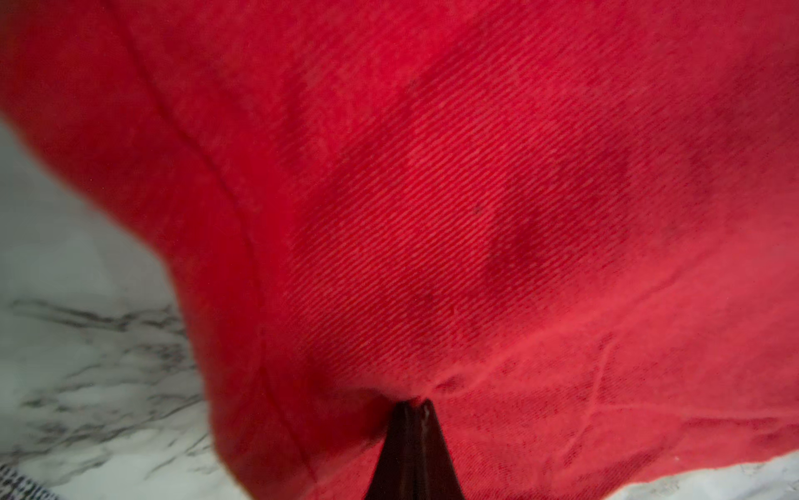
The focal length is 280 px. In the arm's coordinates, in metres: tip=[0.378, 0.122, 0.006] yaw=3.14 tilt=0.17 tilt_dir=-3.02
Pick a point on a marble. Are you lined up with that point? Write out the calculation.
Marble: at (104, 408)
Spot straight below the gripper: (408, 411)
Gap right in the image ≈ -0.082 m
Gap up in the image ≈ 0.021 m
Image right, in the arm's axes = (cos(yaw), sin(yaw)) = (cos(3.14), sin(3.14)) = (-1.000, 0.002)
Image up, in the arm's axes = (-sin(yaw), cos(yaw)) = (-0.002, -1.000)
Move = gap right * image right + gap up * image up = -0.082 * (-1.000, 0.002) + 0.021 * (-0.002, -1.000) = (0.082, -0.021) m
New position = tip + move = (0.378, 0.122) + (0.082, -0.021) = (0.460, 0.101) m
Distance to move = sqrt(0.082^2 + (-0.021)^2) = 0.085 m
Lined up (within 0.02 m)? 0.085 >= 0.02, so no
